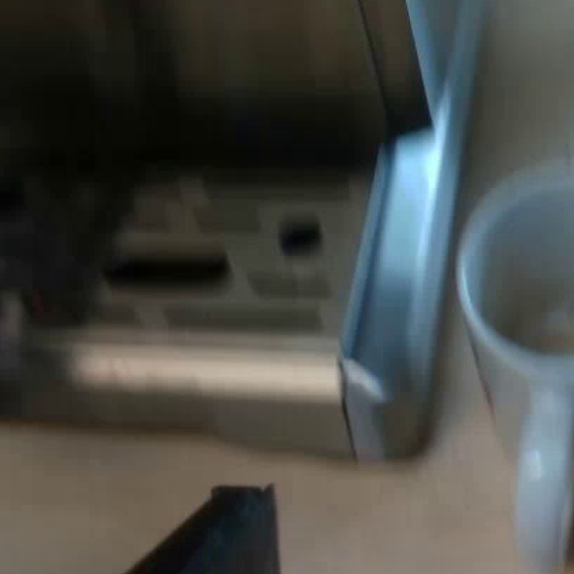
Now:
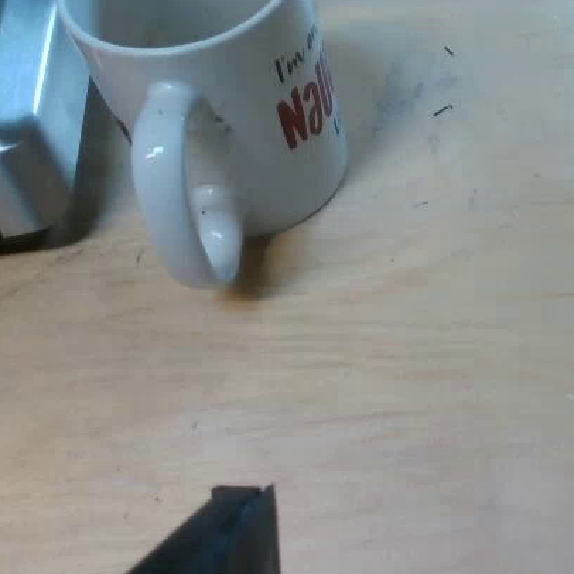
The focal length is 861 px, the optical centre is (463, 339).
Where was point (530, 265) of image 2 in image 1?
out of view
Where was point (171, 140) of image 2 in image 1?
[556, 464]
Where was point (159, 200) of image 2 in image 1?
[534, 516]
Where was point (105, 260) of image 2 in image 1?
[437, 488]
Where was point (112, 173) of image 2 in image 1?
[448, 391]
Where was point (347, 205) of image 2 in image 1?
out of view
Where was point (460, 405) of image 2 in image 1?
out of view
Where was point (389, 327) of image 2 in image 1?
out of view
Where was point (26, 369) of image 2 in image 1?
out of view
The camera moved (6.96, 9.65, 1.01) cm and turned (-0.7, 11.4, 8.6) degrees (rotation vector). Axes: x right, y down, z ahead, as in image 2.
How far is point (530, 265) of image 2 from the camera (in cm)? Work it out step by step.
Same point in image 1: out of view, so can't triangulate
Estimated depth ≈ 33.8 cm
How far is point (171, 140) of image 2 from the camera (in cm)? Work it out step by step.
Same point in image 1: (556, 464)
Lens distortion: small
With the camera's turn undone = (556, 464) rotated by (0.7, -11.4, -8.6) degrees = (402, 450)
Disparity in y = 450 − 140 = 310 px
Pixels from centre = 450 − 339 = 111 px
Depth = (focal length × move down − pixels from centre × move ahead) / disparity = (861 × 9.65 − 111 × 1.01) / 310 = (8308.65 − 112.11) / 310 = 8196.54 / 310 = 26.4 cm
